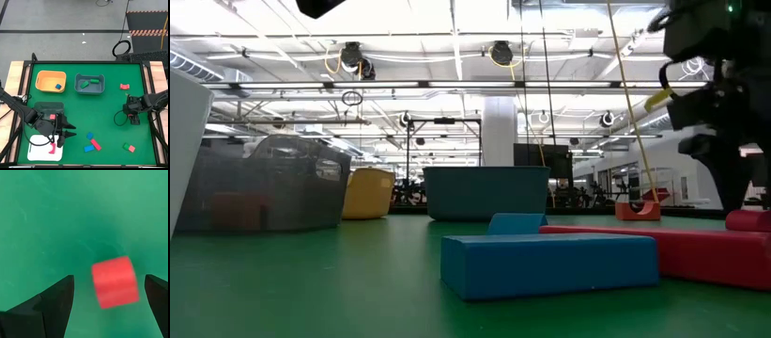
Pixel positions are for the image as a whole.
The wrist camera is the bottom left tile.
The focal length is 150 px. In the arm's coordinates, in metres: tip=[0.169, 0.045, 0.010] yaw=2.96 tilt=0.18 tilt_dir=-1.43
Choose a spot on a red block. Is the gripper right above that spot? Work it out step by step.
Red block: pixel (115, 282)
Going straight down, the gripper lands at: (109, 280)
Error right in the picture ≈ 0.003 m
Error up in the picture ≈ 0.007 m
Picture right, in the arm's axes = (cos(yaw), sin(yaw)) = (cos(2.96), sin(2.96)) = (-0.984, 0.181)
Picture up, in the arm's axes = (-sin(yaw), cos(yaw)) = (-0.181, -0.984)
Move = error right * picture right + error up * picture up = 0.003 * (-0.984, 0.181) + 0.007 * (-0.181, -0.984) = (-0.004, -0.006) m
Goal = tip + move = (0.169, 0.045) + (-0.004, -0.006) = (0.165, 0.039) m
Length of the move = sqrt((-0.004)^2 + (-0.006)^2) = 0.007 m
Lined up (within 0.02 m)? 0.007 < 0.02, so yes
